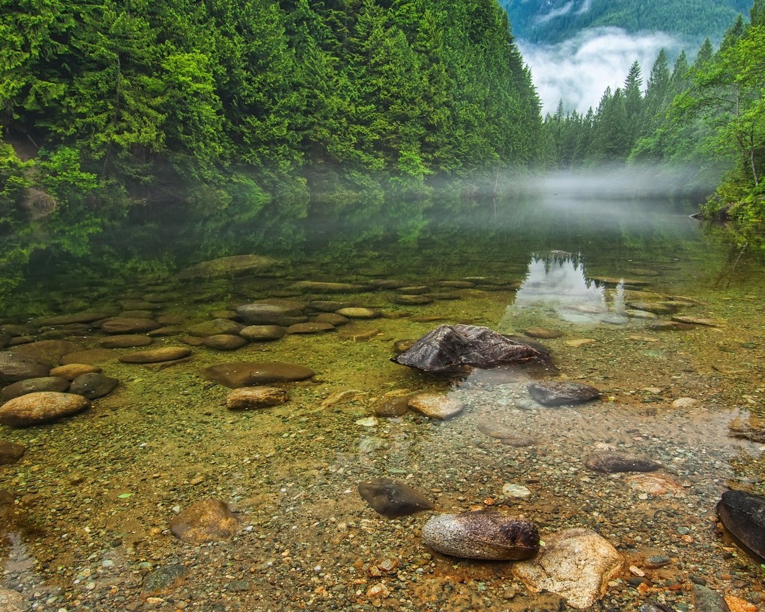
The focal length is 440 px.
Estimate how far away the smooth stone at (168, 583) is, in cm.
228.3
